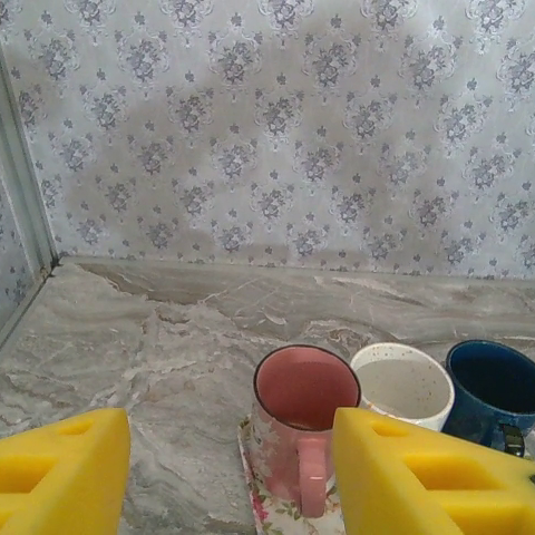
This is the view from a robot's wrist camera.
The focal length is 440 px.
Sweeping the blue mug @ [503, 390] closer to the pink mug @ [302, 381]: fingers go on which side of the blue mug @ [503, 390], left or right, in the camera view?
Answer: Right
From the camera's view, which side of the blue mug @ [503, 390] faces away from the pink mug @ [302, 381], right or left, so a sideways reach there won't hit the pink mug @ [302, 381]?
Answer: Right
